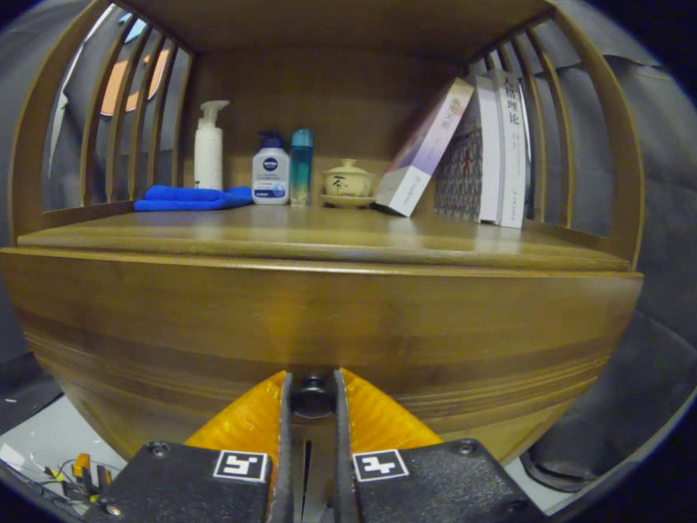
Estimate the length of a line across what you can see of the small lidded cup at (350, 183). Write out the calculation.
Real span ≈ 7.8 cm
Endpoints: (323, 181), (372, 185)
Span in the image = √((372 - 323)² + (185 - 181)²) = 49 px
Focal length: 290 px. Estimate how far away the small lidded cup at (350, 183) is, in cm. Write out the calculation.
Depth = focal length × real span / span in the image = 290 × 7.8 / 49 = 46.2 cm
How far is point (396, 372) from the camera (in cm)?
12.8
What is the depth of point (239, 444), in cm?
7.4
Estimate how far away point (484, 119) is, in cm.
27.8
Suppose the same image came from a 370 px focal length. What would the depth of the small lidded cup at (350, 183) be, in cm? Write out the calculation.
Depth = focal length × real span / span in the image = 370 × 7.8 / 49 = 58.9 cm
